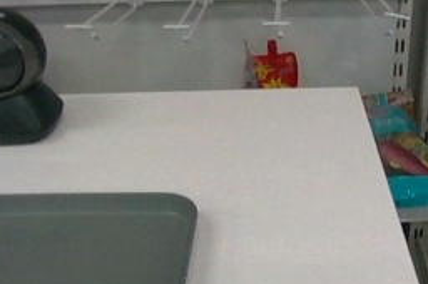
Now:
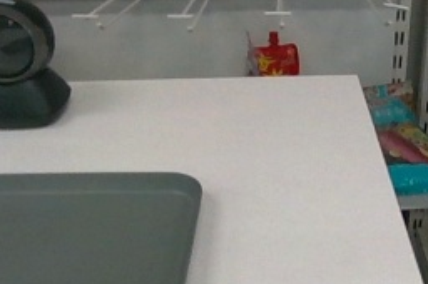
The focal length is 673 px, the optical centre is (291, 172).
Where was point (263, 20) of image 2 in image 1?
[261, 30]
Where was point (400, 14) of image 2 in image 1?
[401, 22]
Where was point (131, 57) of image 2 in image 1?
[127, 66]
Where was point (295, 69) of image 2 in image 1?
[293, 77]
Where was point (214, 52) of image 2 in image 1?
[212, 61]
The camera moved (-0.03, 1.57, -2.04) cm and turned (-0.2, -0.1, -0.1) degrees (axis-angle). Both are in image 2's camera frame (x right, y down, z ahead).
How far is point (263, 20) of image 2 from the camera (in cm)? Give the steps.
Same point in image 1: (261, 30)
Lens distortion: small
With the camera's turn undone = (261, 30) rotated by (0.2, 0.1, 0.1) degrees = (262, 28)
Disparity in y = 28 - 20 = 8 px, too small to triangulate
Estimated depth: about 125.9 cm
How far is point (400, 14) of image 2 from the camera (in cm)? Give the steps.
Same point in image 1: (401, 22)
Lens distortion: small
With the camera's turn undone = (401, 22) rotated by (0.2, 0.1, 0.1) degrees = (403, 20)
Disparity in y = 20 - 14 = 6 px, too small to triangulate
Estimated depth: about 127.3 cm
